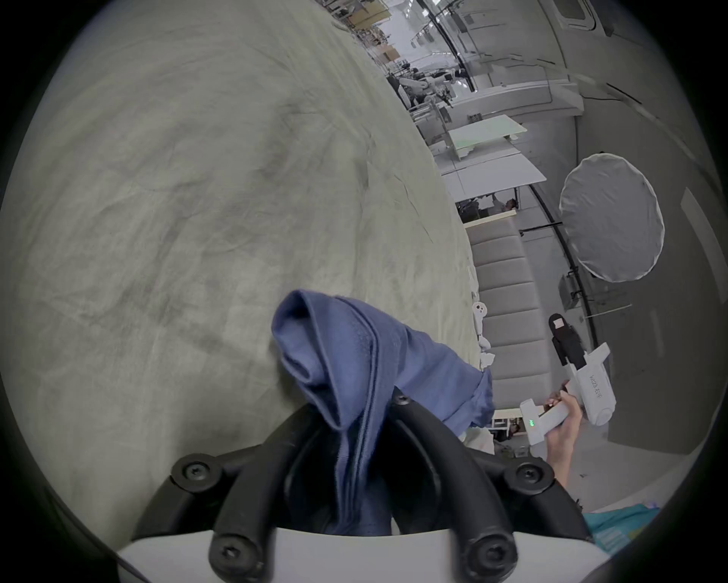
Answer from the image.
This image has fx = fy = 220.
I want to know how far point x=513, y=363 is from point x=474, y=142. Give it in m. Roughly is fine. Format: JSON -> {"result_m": 3.8}
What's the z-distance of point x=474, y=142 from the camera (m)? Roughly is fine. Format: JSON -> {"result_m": 2.9}
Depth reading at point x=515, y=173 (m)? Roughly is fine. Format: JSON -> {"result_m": 2.3}
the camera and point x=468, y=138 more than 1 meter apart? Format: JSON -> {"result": true}
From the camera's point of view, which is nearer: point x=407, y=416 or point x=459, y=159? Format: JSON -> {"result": "point x=407, y=416"}
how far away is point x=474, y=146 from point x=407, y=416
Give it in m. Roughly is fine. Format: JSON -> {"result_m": 4.3}
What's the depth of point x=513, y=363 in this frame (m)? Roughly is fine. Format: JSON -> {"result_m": 0.9}
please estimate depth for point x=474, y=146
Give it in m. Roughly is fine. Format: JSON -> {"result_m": 2.9}
